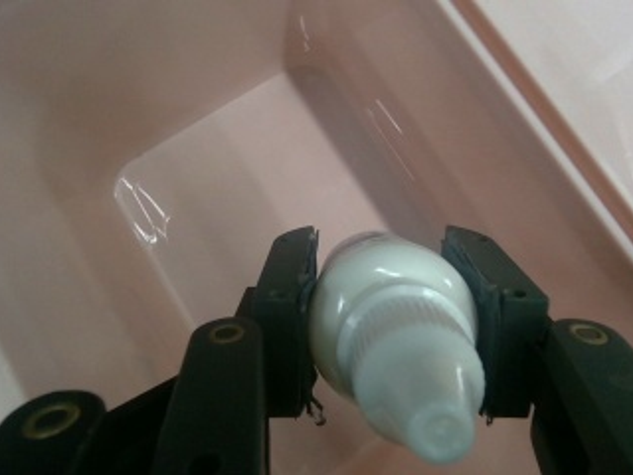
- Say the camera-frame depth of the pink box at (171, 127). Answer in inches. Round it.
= 10
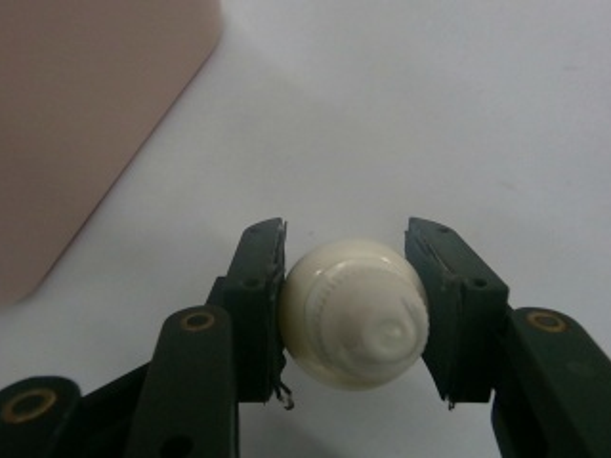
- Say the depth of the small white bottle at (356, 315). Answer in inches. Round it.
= 3
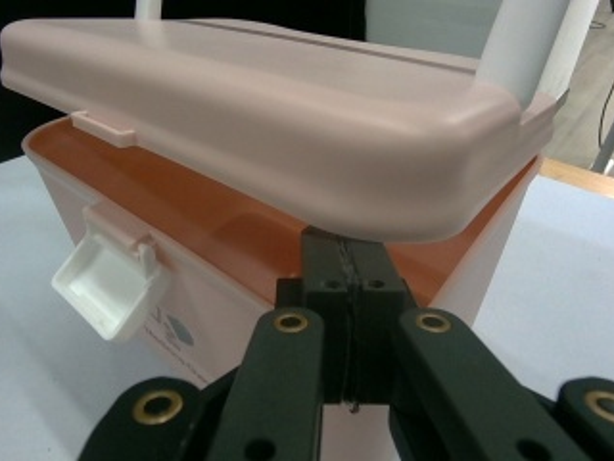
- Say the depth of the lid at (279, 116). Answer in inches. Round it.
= 3
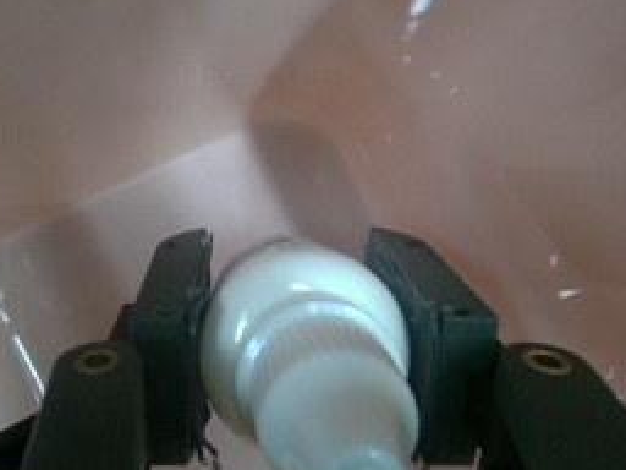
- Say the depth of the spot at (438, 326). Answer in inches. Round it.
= 3
